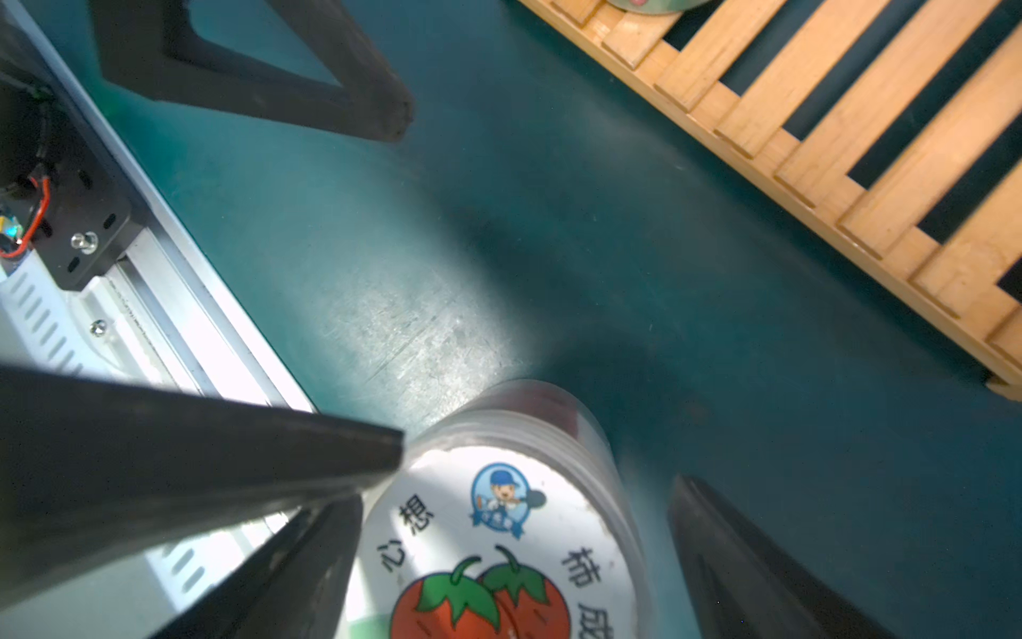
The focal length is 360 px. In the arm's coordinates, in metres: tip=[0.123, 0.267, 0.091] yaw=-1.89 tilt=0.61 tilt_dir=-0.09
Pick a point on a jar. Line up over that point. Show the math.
Jar: pixel (499, 552)
Going straight down, the gripper lands at: (514, 504)
Gap right in the image ≈ -0.002 m
Gap up in the image ≈ -0.006 m
Image right, in the arm's axes = (cos(yaw), sin(yaw)) = (cos(-1.89), sin(-1.89)) = (-0.314, -0.949)
Image up, in the arm's axes = (-sin(yaw), cos(yaw)) = (0.949, -0.314)
Move = gap right × image right + gap up × image up = -0.002 × (-0.314, -0.949) + (-0.006) × (0.949, -0.314) = (-0.005, 0.004) m
New position = tip + move = (0.123, 0.267) + (-0.005, 0.004) = (0.118, 0.271) m
Length of the move = √((-0.005)² + 0.004²) = 0.006 m
Lined up before the move (within 0.02 m)? 0.006 < 0.02, so yes
